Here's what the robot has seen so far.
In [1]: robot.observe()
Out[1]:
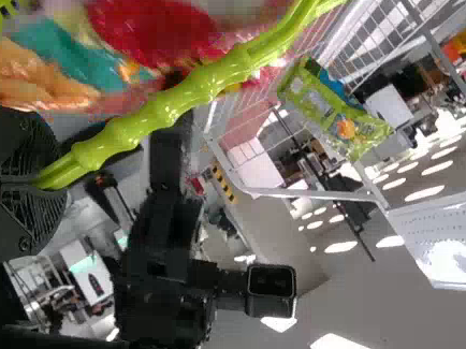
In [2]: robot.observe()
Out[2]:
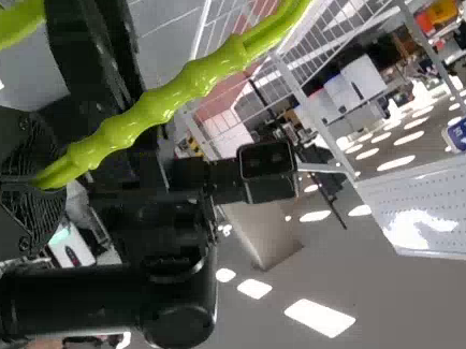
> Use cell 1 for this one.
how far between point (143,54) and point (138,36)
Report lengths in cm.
The Euclidean distance from point (143,54) to point (138,36) measures 1 cm.
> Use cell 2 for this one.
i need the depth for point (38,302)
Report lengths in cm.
The depth at point (38,302) is 42 cm.
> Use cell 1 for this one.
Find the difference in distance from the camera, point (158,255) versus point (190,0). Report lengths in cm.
Relative to point (190,0), point (158,255) is further back by 11 cm.
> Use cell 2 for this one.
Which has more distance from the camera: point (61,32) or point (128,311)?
Between point (128,311) and point (61,32), the object deeper in the scene is point (128,311).
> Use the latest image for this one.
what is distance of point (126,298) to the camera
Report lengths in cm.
The distance between the lens and point (126,298) is 41 cm.
